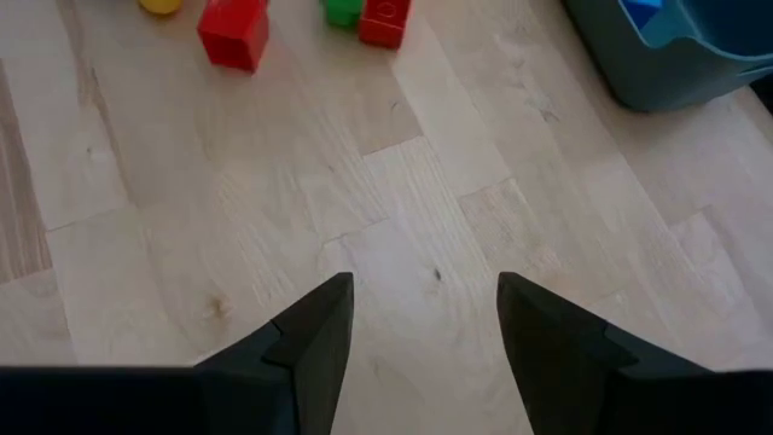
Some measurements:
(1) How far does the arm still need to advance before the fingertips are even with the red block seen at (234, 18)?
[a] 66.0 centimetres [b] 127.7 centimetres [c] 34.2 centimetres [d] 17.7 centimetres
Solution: d
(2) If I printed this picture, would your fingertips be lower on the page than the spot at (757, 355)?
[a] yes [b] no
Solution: b
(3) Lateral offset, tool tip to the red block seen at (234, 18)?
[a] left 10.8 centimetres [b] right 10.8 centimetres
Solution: a
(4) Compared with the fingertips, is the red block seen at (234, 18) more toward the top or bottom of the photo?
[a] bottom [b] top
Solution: b
